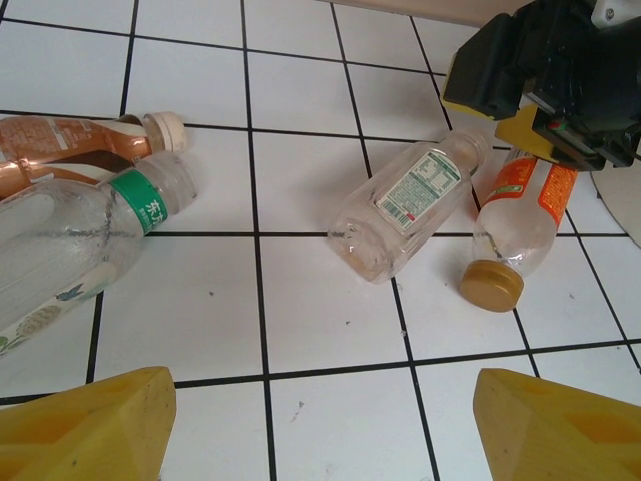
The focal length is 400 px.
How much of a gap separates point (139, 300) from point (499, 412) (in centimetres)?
22.4

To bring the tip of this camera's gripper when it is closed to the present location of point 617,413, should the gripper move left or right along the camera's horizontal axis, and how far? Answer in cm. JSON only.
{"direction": "right", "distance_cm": 5.1}

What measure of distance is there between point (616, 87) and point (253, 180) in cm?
23.2

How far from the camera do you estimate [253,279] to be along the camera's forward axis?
273 millimetres

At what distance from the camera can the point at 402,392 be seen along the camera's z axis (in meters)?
0.26

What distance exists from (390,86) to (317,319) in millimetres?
259

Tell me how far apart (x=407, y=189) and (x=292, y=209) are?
89 millimetres

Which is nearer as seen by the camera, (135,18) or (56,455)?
(56,455)

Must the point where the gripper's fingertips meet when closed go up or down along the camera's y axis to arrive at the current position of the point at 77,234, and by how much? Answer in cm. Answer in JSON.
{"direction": "up", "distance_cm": 3.8}

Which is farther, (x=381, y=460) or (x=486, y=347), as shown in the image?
(x=486, y=347)

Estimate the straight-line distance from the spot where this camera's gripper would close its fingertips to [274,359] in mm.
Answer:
165

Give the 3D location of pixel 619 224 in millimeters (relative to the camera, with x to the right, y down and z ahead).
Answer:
(299, -18, 389)

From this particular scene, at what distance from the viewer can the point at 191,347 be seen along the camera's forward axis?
0.795 feet

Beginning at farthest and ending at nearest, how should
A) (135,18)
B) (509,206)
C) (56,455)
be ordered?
(135,18), (509,206), (56,455)

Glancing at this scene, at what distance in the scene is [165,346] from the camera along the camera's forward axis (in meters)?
0.24

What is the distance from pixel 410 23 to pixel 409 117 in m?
0.16

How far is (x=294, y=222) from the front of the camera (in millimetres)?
301

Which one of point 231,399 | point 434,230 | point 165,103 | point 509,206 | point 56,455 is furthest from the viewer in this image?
point 165,103

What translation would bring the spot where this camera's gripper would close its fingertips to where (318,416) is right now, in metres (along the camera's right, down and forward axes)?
(-0.001, 0.072, 0.148)

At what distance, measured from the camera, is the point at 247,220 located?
0.29 m

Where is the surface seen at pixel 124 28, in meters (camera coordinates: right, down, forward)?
(-0.174, -0.192, 0.352)

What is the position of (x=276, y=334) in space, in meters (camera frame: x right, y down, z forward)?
(-0.027, 0.060, 0.259)

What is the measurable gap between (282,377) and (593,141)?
9.35 inches

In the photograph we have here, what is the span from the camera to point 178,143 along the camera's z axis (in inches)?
11.10

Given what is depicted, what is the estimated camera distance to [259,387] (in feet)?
0.79

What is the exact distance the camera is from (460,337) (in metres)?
0.29

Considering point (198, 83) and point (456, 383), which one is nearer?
point (456, 383)
